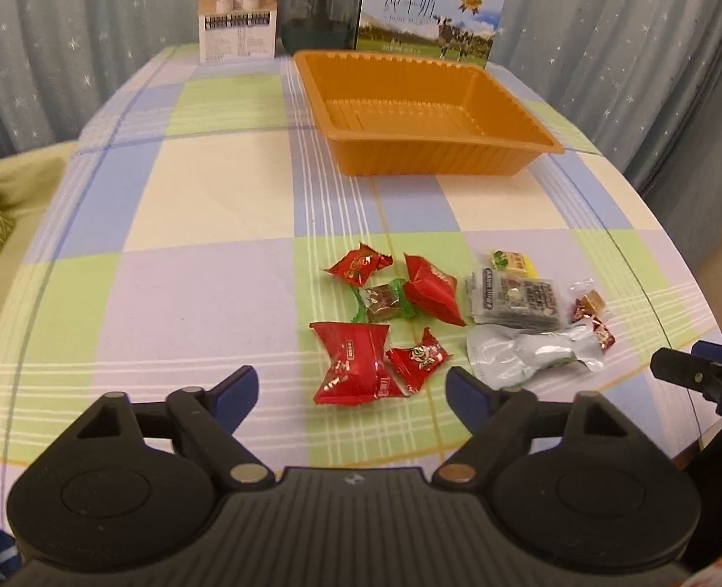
depth of pixel (101,302)	21.4 centimetres
pixel (326,165) distance to camera	33.7 centimetres
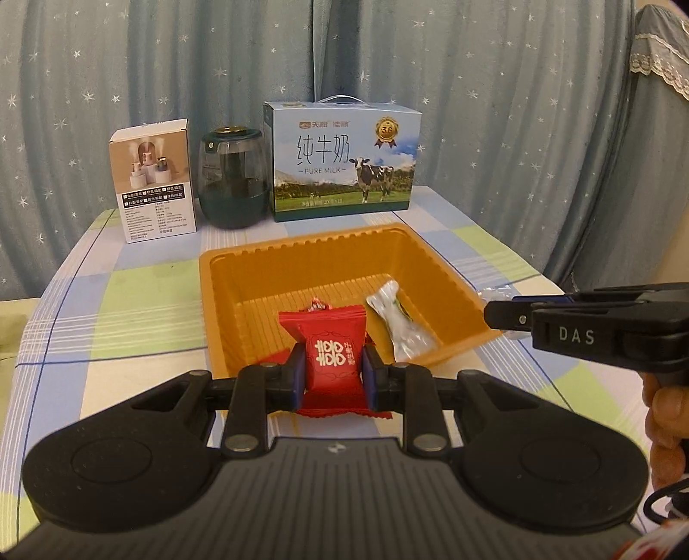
depth of pixel (532,414)	6.2 centimetres
pixel (575,384) distance to camera	29.6 centimetres
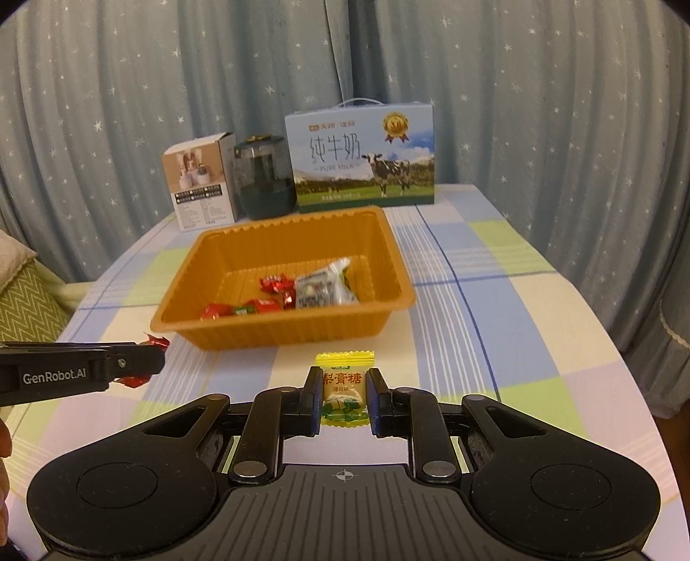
depth of pixel (589,334)	29.8 centimetres
pixel (332,512) distance to camera	4.6 centimetres
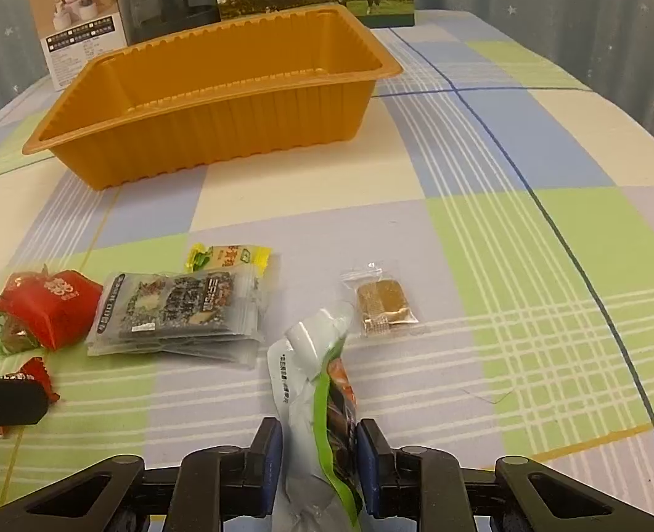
depth of pixel (26,16)	68.1 centimetres
pixel (102,290) distance to camera	22.9 centimetres
